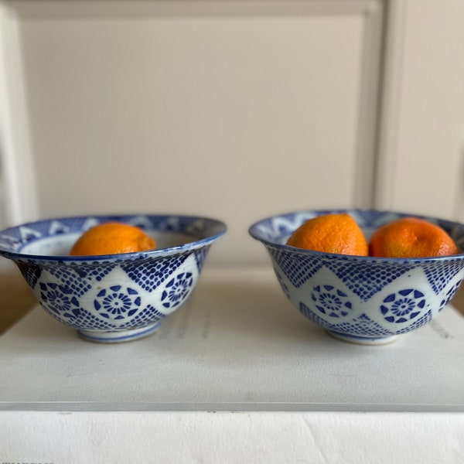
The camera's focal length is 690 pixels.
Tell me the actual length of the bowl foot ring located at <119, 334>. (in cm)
5.7 cm
